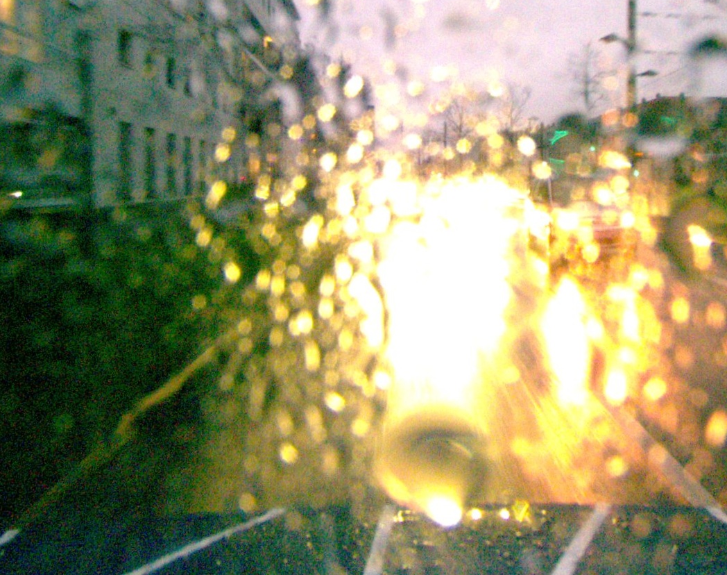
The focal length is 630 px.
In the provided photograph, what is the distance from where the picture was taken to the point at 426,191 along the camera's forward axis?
20440mm

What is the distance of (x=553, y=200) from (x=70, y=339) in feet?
30.9

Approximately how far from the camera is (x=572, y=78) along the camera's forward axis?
85.4 feet

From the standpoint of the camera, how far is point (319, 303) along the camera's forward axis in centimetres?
879

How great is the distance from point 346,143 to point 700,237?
17494mm

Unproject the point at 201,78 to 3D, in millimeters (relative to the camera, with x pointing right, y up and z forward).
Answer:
(-8625, 11137, 32823)

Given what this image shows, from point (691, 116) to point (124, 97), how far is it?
3447cm

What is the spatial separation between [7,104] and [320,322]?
13109 mm

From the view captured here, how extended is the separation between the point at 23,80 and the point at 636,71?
60.4 feet

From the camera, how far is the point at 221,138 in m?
37.6

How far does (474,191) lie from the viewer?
33.4m

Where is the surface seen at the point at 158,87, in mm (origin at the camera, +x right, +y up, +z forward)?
(-8776, 8574, 26527)

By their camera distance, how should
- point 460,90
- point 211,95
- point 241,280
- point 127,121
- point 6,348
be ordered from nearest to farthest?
point 6,348
point 241,280
point 127,121
point 211,95
point 460,90

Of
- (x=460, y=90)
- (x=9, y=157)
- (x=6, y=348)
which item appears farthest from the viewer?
(x=460, y=90)

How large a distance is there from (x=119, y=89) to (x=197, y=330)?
1909 centimetres

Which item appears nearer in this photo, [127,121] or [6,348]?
[6,348]

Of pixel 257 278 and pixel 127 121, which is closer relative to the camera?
pixel 257 278

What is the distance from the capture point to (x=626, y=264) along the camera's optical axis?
11.5m

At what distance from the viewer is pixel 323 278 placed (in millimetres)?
10965

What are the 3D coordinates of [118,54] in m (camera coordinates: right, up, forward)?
(-8.89, 8.48, 22.37)

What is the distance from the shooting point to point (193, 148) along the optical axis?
1274 inches

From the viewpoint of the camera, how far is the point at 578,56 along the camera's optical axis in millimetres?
25980

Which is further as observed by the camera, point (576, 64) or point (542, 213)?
point (576, 64)
